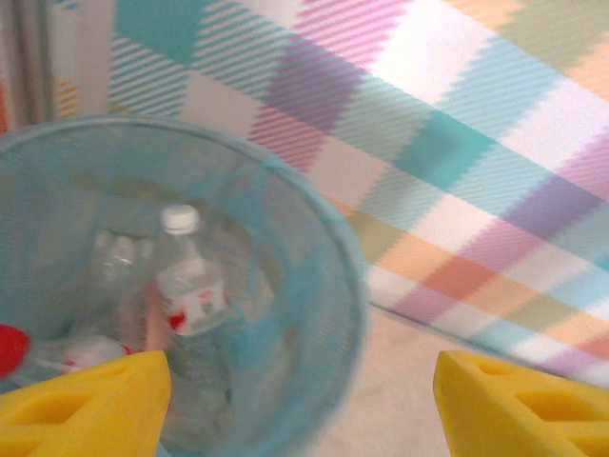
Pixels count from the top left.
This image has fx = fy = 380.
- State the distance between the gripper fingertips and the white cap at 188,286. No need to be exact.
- 11 inches.
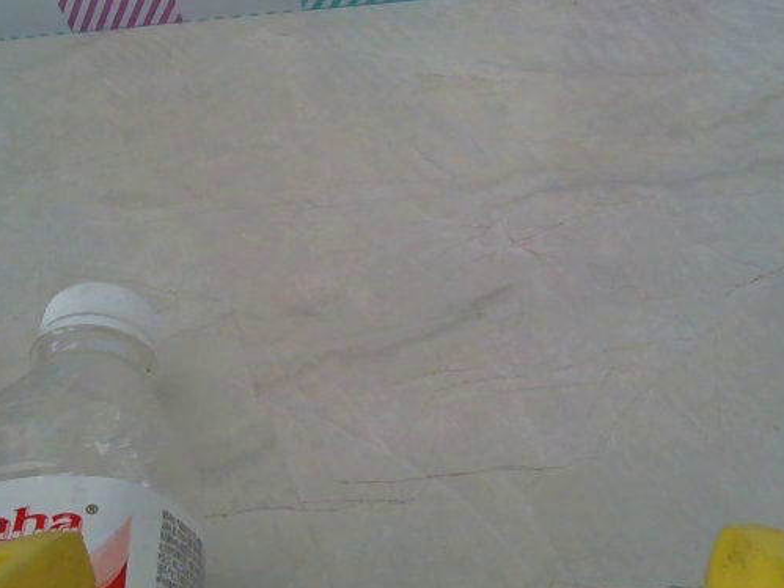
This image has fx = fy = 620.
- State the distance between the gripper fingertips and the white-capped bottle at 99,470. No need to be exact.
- 3 inches.
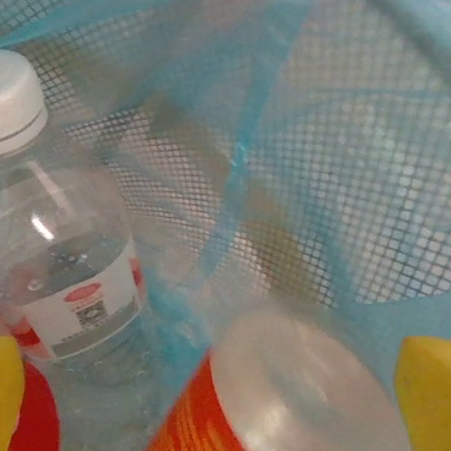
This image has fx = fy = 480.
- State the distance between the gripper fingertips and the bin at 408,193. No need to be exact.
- 3 inches.
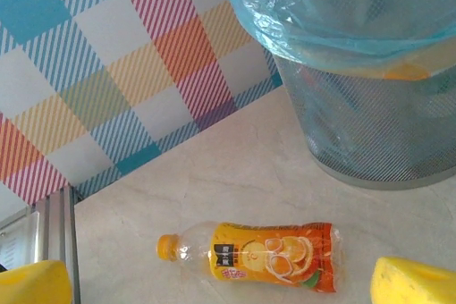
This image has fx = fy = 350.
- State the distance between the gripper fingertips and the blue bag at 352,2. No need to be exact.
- 9 inches.
